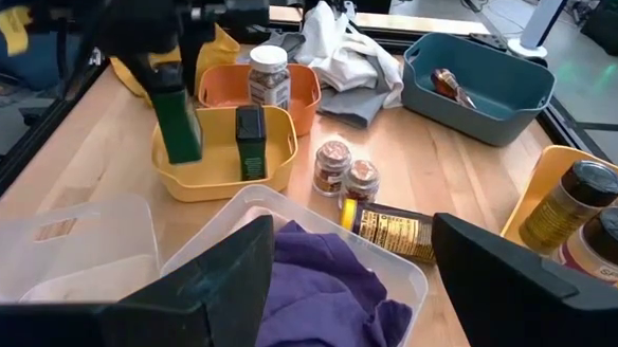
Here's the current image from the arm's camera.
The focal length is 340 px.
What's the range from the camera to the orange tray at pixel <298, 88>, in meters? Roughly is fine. ~0.51 m
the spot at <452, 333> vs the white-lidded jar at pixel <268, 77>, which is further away The white-lidded jar at pixel <268, 77>
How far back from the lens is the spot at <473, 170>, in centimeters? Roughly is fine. ~46 cm
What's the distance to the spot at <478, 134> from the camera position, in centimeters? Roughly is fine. ~49 cm
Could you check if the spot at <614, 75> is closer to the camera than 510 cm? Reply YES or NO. YES
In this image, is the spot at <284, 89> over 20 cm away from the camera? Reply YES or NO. YES
